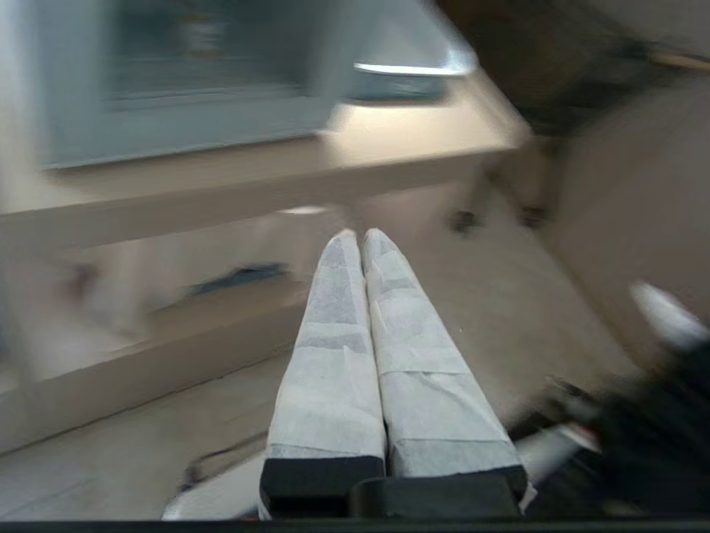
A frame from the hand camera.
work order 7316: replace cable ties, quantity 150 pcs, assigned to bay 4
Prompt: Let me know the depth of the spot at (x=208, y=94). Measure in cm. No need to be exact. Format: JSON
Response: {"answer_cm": 51}

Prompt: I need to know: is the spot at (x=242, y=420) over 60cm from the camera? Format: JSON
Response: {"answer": true}

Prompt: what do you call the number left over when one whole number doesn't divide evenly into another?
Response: it's called the remainder.

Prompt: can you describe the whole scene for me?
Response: two gripper fingers wrapped in whitish tape point into a blurry room with a pale floor. a light-coloured table or counter with a lower shelf stands ahead, with a grey-framed boxy thing on top. there's a brownish wall on the right and some dark, unclear shapes near the lower right corner.

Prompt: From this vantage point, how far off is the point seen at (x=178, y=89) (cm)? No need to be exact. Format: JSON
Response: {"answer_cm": 48}

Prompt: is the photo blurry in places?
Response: yes, quite blurry

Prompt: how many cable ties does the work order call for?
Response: 150 pcs

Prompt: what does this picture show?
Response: a motion-blurred view past a pair of tape-wrapped gripper fingers towards a light-coloured table with a shelf underneath.

